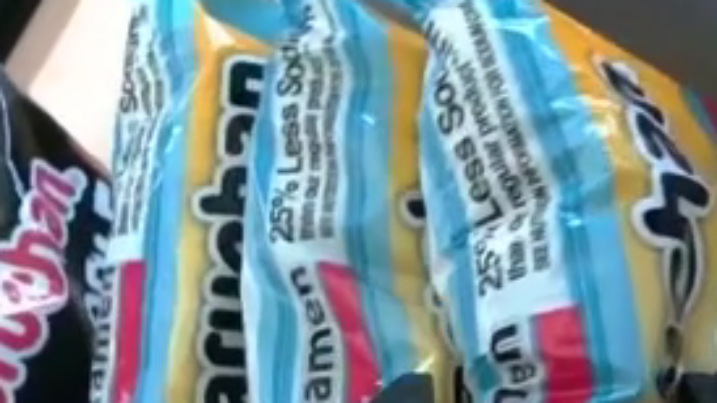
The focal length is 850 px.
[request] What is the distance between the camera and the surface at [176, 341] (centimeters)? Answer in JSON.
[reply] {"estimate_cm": 12.8}
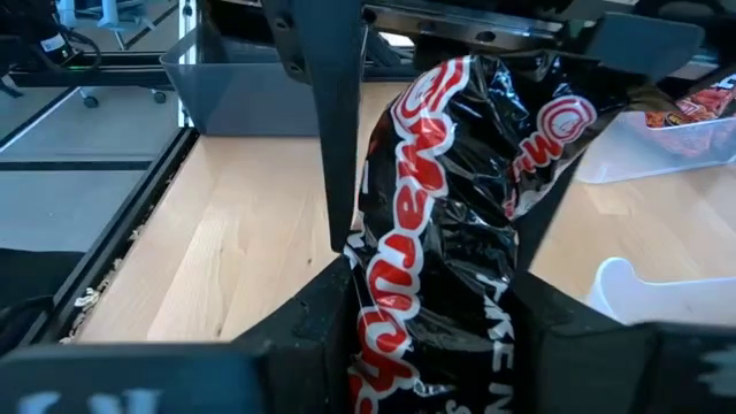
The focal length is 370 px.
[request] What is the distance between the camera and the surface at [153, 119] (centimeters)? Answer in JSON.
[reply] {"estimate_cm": 197.0}
